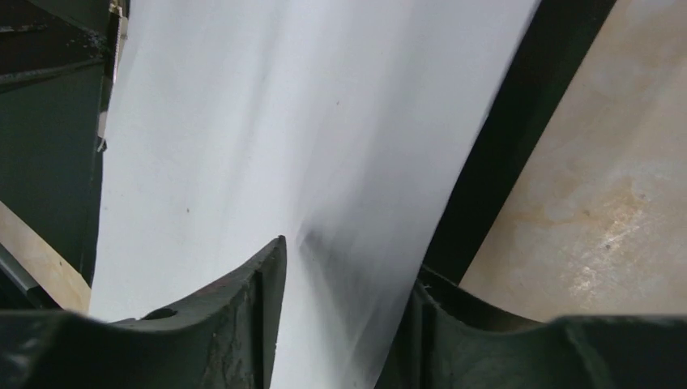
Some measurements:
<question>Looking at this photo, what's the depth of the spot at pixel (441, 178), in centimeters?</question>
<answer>13.3</answer>
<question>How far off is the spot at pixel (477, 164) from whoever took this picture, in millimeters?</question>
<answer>136</answer>
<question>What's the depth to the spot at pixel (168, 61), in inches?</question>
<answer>7.8</answer>
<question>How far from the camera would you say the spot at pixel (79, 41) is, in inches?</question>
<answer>7.7</answer>
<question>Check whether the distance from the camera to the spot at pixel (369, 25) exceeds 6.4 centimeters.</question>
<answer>yes</answer>
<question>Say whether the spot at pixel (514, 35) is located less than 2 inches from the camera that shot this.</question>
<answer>no</answer>
